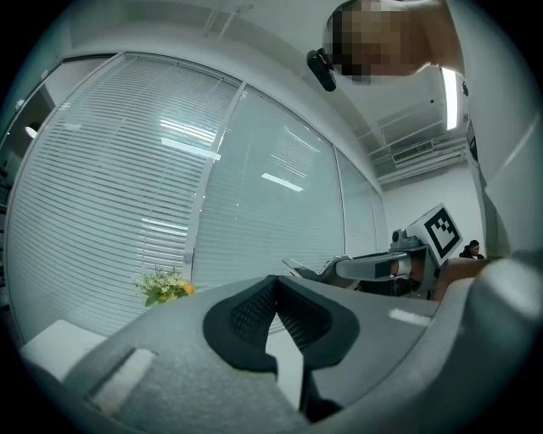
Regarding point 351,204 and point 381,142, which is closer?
point 351,204

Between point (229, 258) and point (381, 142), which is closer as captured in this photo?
point (229, 258)

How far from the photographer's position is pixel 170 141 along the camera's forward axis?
432 millimetres

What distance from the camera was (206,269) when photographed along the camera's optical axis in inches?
17.11

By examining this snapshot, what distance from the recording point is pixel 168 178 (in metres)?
0.42

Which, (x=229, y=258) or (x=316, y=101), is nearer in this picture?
(x=229, y=258)

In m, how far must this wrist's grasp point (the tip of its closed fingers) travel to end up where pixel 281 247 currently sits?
0.54

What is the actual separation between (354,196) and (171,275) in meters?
1.63

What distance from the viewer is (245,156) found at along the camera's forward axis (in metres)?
0.62

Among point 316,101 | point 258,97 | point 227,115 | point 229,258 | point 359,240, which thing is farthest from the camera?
point 316,101

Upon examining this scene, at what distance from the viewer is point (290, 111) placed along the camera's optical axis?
0.94m

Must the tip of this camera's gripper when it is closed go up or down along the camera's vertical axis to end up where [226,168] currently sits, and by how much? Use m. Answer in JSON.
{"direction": "up", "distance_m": 0.276}

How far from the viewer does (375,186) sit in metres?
2.08

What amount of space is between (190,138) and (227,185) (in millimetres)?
296

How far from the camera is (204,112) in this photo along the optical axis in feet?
1.76

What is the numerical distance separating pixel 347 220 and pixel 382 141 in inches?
91.51

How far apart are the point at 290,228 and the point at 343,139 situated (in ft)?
5.53

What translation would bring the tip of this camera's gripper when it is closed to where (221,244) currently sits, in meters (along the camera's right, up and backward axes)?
(-0.213, -0.062, -0.375)

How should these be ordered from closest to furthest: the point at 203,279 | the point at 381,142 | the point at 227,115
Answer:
the point at 203,279 → the point at 227,115 → the point at 381,142

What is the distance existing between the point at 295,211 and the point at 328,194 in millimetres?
426

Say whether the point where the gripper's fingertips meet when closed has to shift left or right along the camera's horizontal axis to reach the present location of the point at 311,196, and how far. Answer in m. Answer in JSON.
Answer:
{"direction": "right", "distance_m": 0.263}

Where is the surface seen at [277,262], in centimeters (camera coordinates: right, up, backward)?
(2.4, -23.0, -60.9)

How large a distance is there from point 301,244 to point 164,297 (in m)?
0.66

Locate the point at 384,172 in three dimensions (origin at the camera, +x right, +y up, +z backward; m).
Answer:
(2.639, 1.020, -2.348)

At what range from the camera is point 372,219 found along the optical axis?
1.60 meters

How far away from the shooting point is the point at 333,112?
164.4cm

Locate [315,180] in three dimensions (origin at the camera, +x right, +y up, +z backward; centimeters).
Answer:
(32.2, 26.8, -91.3)
